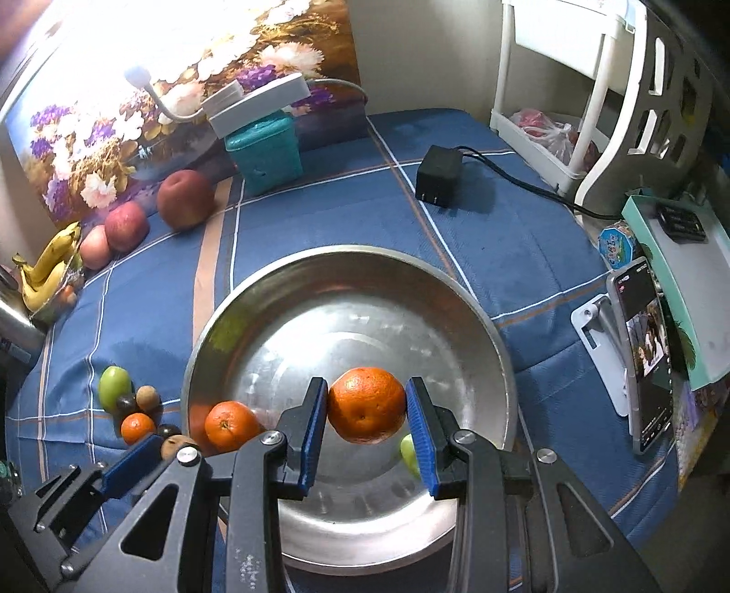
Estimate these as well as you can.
With the surface at (343,472) as zero, what's the depth of the surface at (449,205)?
A. 0.099 metres
B. 0.145 metres
Answer: A
Please identify which of the surface at (372,133) and the surface at (204,377) is nearest the camera.
A. the surface at (204,377)
B. the surface at (372,133)
Answer: A
Say the depth of the surface at (198,441).
A. 0.299 metres
B. 0.089 metres
C. 0.163 metres
D. 0.049 metres
Answer: C
The surface at (467,256) or the surface at (478,111): which one is farther away from the camera?
A. the surface at (478,111)
B. the surface at (467,256)
Answer: A
